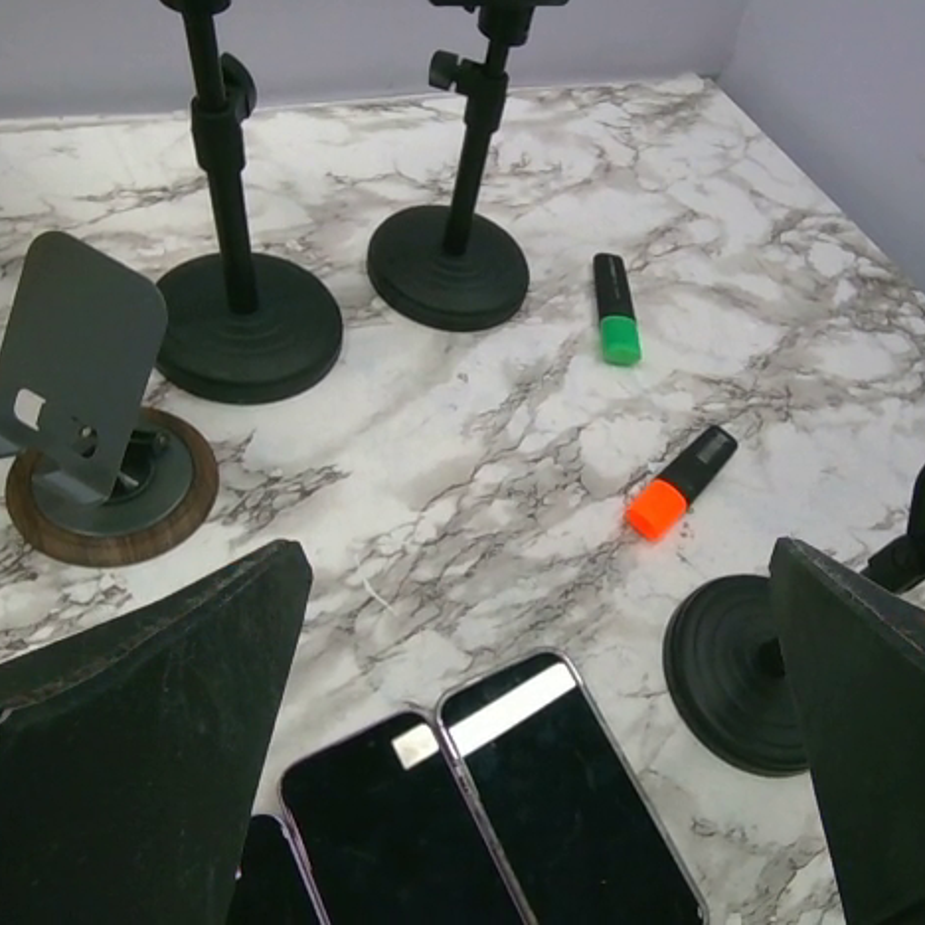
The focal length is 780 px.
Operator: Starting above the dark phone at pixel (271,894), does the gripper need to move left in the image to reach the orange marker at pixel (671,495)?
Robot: No.
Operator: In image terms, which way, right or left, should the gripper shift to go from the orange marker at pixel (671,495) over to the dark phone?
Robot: Left.
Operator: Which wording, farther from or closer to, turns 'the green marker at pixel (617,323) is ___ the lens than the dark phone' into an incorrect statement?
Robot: Closer to.
